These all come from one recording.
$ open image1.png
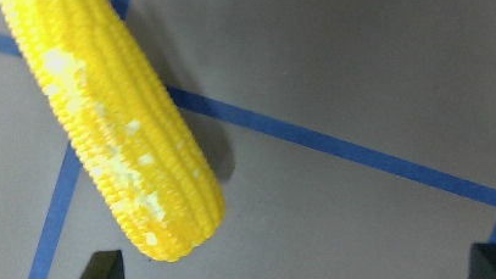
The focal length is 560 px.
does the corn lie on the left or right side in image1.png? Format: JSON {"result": "left"}
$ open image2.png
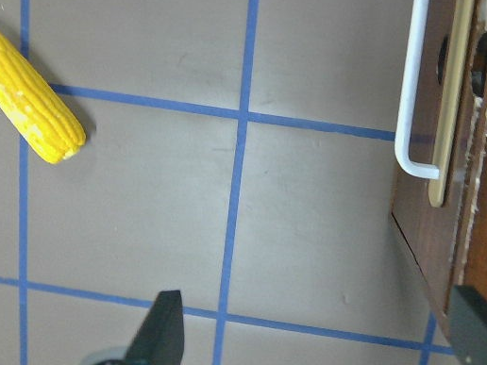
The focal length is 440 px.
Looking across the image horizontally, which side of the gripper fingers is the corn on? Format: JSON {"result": "left"}
